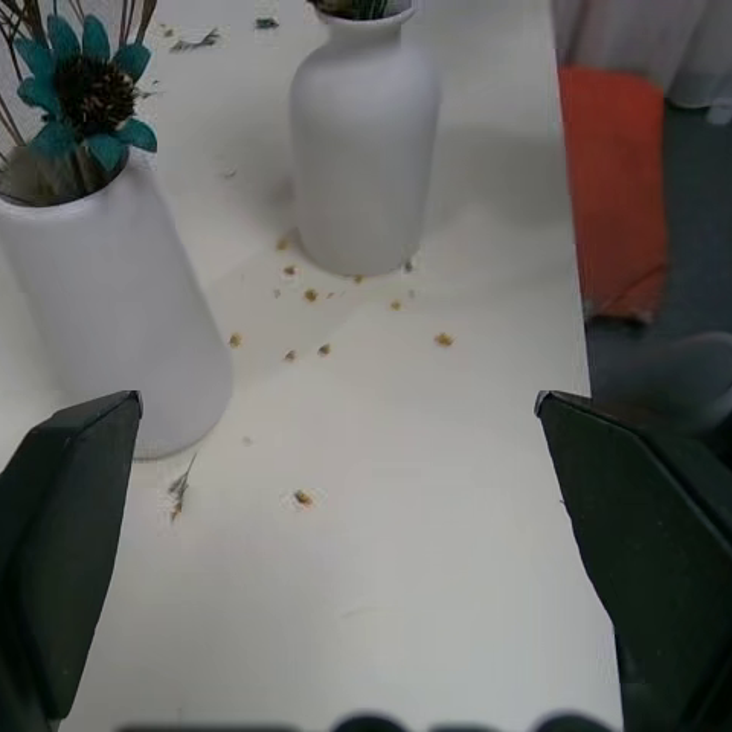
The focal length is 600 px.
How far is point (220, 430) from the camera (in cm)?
29.9
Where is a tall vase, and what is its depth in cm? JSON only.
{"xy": [365, 95], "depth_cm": 27.4}
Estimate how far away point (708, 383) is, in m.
0.41
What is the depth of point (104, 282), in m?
0.21
